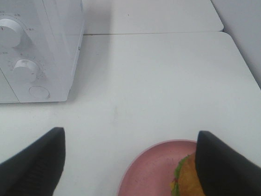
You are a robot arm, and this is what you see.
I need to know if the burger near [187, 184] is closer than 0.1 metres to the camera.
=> No
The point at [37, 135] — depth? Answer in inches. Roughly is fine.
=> Approximately 17 inches
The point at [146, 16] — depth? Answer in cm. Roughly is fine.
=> Approximately 65 centimetres
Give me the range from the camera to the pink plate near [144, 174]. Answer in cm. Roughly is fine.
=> Approximately 36 centimetres
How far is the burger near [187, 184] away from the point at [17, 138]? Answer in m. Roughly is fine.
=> Approximately 0.32 metres
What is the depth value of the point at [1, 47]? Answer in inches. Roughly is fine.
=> Approximately 14 inches
